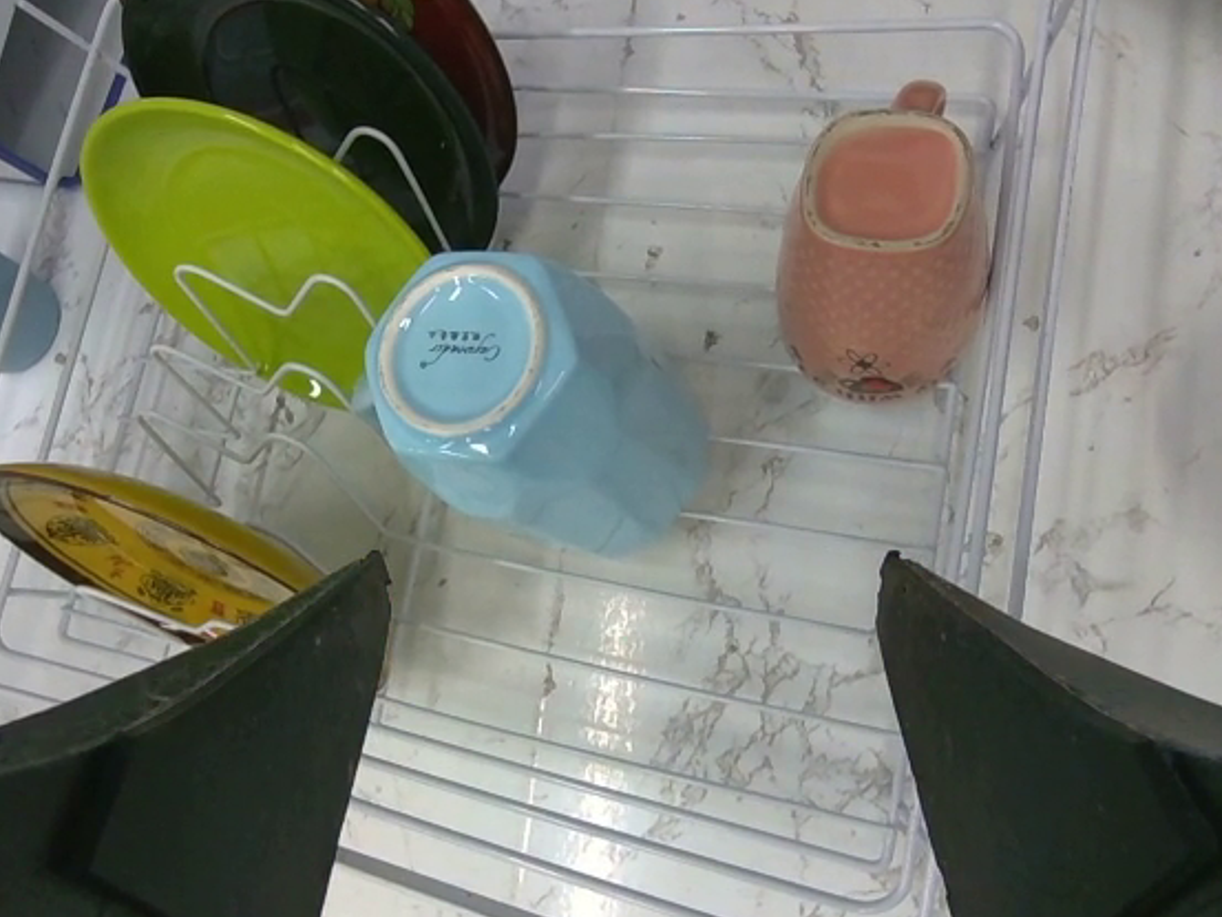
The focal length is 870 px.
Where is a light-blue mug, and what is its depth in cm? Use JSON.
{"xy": [515, 387], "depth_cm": 21.4}
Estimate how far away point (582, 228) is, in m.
0.373
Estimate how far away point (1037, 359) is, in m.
0.309
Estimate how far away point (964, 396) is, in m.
0.313
